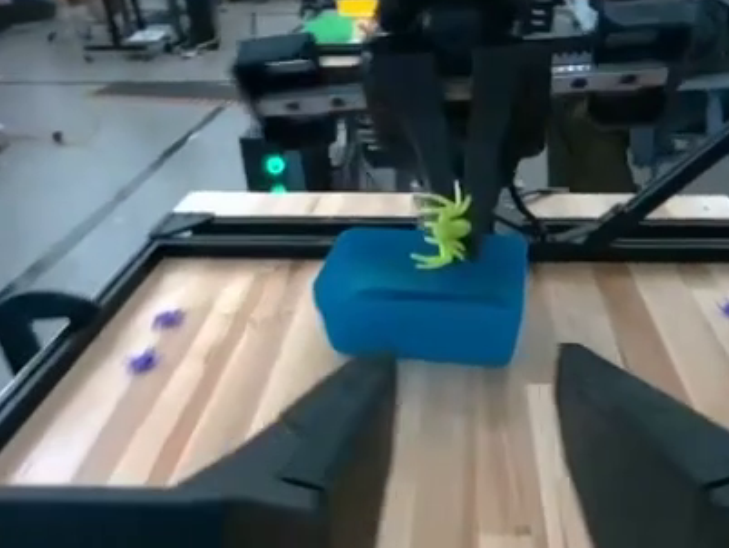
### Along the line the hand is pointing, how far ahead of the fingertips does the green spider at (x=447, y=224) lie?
10.3 cm

